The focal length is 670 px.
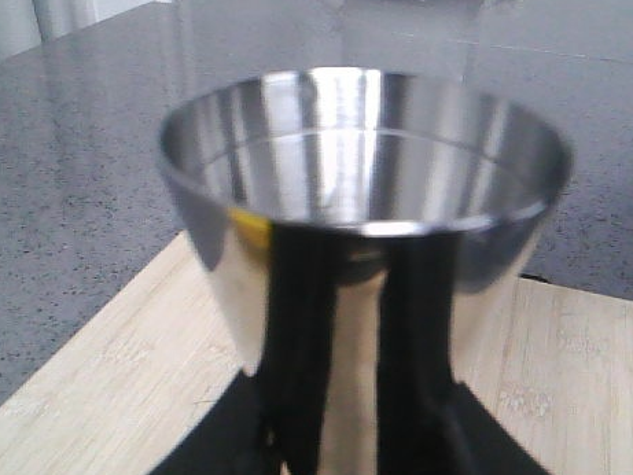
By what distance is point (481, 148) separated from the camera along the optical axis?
91 mm

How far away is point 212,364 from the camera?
0.933ft

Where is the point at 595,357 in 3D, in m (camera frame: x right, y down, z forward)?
(0.121, 0.052, 0.293)

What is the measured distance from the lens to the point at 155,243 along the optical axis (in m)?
0.390

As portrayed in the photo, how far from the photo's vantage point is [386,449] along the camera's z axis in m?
0.088

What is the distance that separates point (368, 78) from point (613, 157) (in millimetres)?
470

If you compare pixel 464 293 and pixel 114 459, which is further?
pixel 114 459

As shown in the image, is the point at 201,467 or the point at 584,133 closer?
the point at 201,467

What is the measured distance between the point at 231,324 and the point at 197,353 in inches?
8.50

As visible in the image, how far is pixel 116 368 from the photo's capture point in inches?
11.08

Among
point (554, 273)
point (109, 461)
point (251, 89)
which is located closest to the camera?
point (251, 89)

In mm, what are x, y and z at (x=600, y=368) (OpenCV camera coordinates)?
(121, 56, 287)

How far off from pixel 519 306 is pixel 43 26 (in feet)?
1.963

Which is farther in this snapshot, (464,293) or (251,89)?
(251,89)

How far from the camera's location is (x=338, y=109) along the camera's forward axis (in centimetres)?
9.7

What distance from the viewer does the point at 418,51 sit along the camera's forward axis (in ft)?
2.367

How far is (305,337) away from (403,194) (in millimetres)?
37

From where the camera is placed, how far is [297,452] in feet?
0.301

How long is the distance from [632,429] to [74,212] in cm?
32.2

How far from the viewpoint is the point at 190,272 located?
337 mm

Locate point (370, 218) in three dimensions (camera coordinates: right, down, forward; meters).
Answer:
(0.008, -0.003, 0.102)

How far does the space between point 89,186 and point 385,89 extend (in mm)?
382

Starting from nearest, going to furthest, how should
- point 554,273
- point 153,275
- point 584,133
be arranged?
point 153,275
point 554,273
point 584,133
